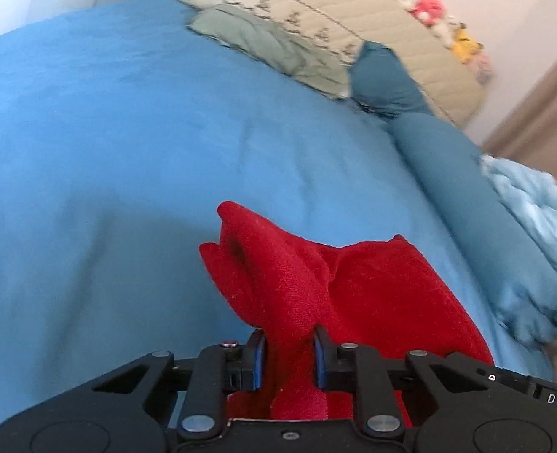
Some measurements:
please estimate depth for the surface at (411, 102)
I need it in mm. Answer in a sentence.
From where the picture was taken, the surface at (411, 102) is about 1334 mm away.

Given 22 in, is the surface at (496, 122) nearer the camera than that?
no

